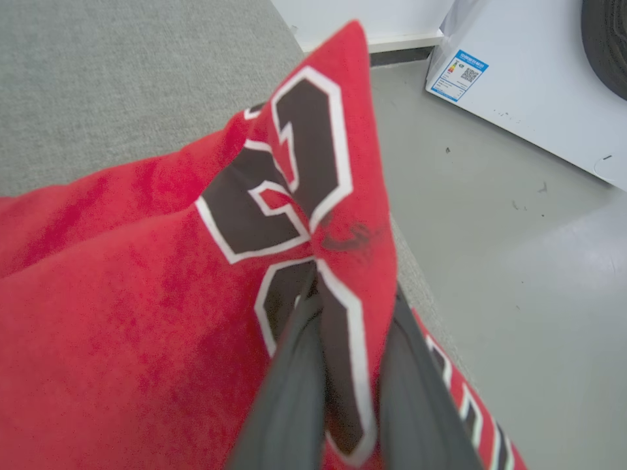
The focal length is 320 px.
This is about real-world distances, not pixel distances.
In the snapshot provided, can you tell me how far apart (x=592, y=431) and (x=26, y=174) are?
749 mm

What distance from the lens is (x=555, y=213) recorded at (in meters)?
0.633

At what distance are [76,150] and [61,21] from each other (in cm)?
7.7

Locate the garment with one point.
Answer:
[127,294]

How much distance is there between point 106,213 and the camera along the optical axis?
116 mm

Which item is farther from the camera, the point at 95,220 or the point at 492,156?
the point at 492,156

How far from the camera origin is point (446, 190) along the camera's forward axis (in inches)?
23.45

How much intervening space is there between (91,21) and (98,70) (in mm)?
34

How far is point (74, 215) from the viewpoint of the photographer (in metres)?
0.113

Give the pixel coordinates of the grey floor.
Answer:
(583, 294)

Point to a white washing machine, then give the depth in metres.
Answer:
(557, 98), 0.554 metres

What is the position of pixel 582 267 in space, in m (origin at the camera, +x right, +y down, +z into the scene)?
(0.548, 0.066, 0.592)

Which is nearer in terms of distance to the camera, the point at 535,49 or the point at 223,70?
the point at 223,70

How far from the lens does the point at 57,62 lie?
14.9cm

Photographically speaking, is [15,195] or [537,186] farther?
[537,186]

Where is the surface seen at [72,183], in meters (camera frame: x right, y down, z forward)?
(-0.082, -0.017, 0.115)

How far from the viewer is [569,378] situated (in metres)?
0.498

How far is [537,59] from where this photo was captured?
530mm

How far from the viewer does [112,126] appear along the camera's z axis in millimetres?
143

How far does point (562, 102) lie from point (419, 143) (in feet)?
0.915
